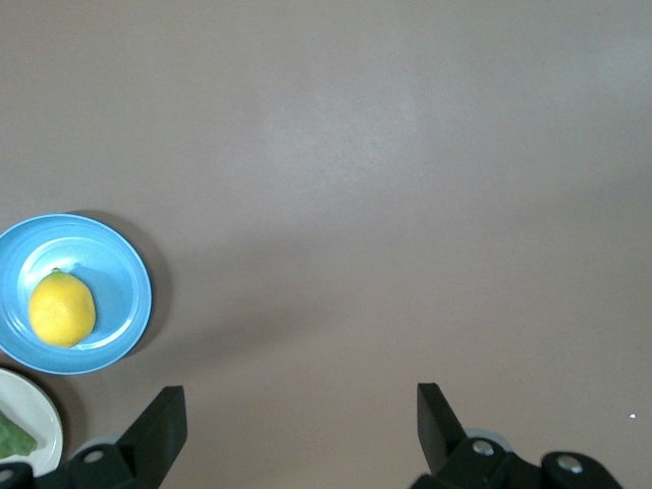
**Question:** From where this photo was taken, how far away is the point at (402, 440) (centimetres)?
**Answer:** 57.0 cm

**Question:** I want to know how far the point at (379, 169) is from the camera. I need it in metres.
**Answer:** 0.516 m

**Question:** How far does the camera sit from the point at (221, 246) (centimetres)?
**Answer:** 50.8 cm

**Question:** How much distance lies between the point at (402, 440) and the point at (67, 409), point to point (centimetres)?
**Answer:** 46.0 cm

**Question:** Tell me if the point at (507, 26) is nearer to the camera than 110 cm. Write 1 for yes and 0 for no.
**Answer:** 1

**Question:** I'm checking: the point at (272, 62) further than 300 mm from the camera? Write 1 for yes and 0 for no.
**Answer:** 1

